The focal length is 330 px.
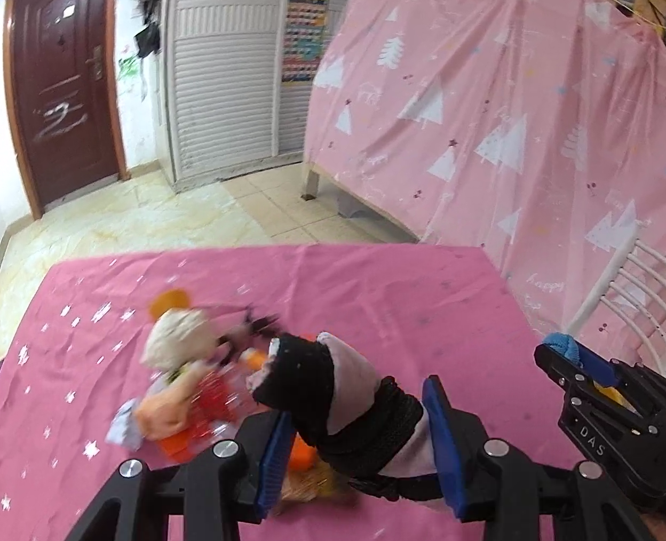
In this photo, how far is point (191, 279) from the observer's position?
319mm

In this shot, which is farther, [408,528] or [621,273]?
[621,273]

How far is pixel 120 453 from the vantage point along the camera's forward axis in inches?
6.88

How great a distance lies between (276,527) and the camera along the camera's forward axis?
154 mm

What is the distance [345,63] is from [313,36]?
819mm

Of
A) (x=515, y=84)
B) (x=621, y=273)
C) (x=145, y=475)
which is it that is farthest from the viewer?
(x=515, y=84)

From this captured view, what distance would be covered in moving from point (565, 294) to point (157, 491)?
1174 millimetres

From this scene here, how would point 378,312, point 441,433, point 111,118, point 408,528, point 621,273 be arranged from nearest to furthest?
1. point 441,433
2. point 408,528
3. point 378,312
4. point 621,273
5. point 111,118

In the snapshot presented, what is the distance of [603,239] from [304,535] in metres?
1.184

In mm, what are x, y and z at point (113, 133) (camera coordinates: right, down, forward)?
(-1677, -1084, 1925)

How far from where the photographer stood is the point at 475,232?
1134 millimetres

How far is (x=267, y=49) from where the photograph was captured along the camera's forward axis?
1.747 m

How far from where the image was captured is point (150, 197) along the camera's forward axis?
6.445ft

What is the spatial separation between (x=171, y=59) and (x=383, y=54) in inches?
47.29

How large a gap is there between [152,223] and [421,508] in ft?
6.500

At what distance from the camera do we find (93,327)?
26.0cm

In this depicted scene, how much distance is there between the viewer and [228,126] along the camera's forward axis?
6.433 feet

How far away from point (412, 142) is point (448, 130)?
0.174 m

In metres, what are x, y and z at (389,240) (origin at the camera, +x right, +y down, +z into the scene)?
(0.286, -0.155, 1.643)

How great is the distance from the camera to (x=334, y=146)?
5.306 ft

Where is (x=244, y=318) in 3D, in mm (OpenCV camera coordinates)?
(-80, 42, 285)

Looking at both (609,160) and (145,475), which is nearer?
(145,475)

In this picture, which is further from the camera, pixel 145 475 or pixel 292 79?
pixel 292 79
